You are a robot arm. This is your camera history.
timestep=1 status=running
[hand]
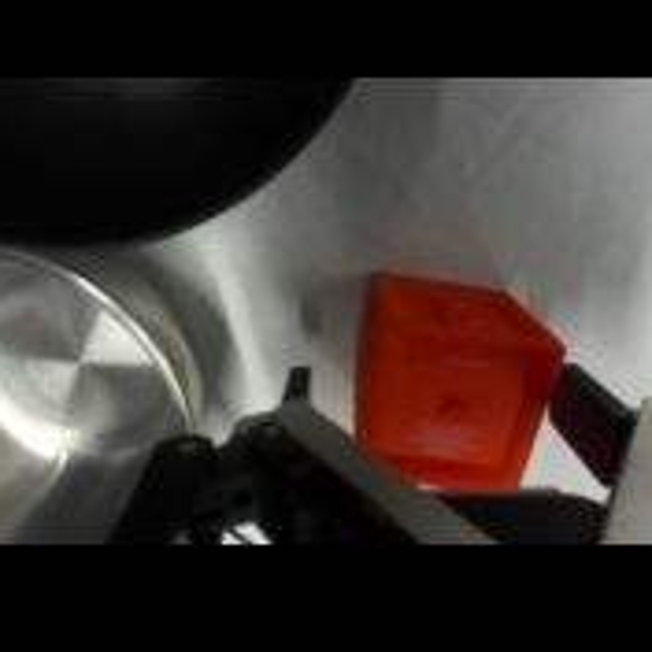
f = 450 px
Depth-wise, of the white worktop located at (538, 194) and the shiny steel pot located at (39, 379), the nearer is the white worktop.
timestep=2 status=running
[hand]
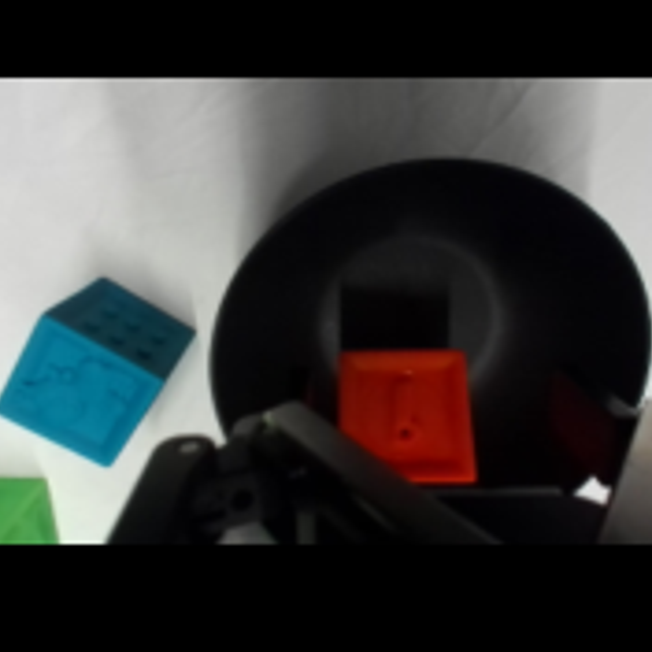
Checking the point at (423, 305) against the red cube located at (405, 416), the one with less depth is the red cube located at (405, 416).
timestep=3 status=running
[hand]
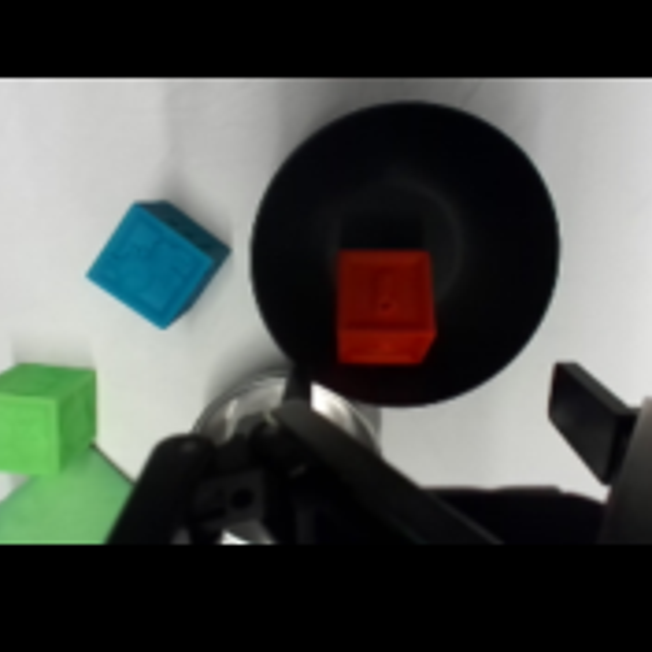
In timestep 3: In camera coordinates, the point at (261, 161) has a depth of 29.8cm.
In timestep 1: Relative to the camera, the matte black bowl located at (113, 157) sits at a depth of 14.0cm.
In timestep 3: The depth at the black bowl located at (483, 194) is 27.7cm.
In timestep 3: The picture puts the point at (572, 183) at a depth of 29.6cm.
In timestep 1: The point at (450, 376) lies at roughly 13.1cm from the camera.
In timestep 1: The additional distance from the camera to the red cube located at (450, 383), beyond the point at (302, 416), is 2.7cm.
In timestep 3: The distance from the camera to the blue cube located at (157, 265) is 26.7cm.
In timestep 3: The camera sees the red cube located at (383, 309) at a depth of 25.7cm.
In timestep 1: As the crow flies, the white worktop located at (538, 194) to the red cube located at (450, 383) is 7.8cm.
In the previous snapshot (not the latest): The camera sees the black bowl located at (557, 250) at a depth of 18.3cm.
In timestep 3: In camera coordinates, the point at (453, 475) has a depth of 34.9cm.
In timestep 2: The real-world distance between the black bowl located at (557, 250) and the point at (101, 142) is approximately 20.8cm.
